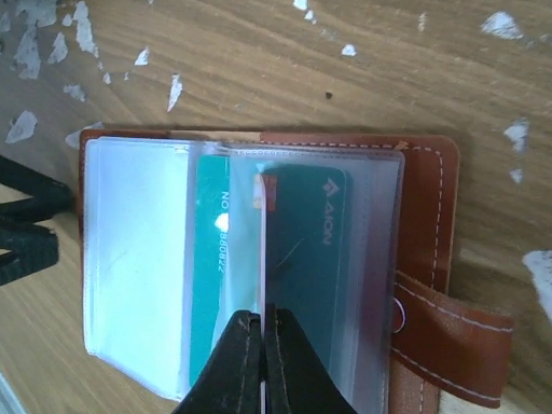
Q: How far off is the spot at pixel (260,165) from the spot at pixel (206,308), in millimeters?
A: 53 mm
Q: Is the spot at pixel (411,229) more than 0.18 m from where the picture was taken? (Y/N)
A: N
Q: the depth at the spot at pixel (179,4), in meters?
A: 0.155 m
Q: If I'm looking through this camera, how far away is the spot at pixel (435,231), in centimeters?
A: 10.9 cm
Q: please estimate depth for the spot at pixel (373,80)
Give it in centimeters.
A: 11.7 cm
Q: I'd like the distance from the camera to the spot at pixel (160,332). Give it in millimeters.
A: 155 mm
